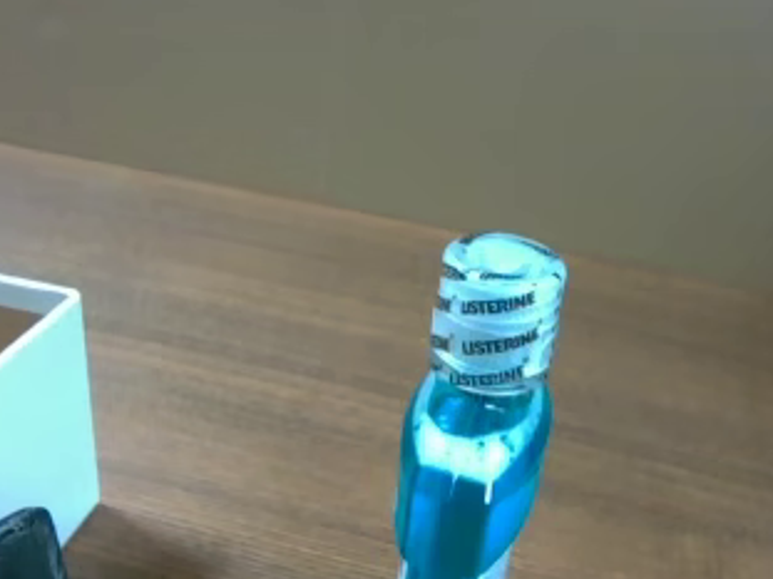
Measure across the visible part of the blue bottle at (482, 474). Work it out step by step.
Actual span: about 3.6 cm
Edge pixels: (401, 463), (537, 482)
Span in the image = sqrt((537 - 401)^2 + (482 - 463)^2) = 137 px
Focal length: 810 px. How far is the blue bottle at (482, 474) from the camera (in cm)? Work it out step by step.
Distance from the camera = focal length * actual span / span in the image = 810 * 3.6 / 137 = 21.3 cm
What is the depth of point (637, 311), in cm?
56.0
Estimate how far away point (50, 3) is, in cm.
61.5
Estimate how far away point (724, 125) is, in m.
0.565
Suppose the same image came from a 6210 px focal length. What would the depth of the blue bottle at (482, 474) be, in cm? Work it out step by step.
Distance from the camera = focal length * actual span / span in the image = 6210 * 3.6 / 137 = 163.2 cm
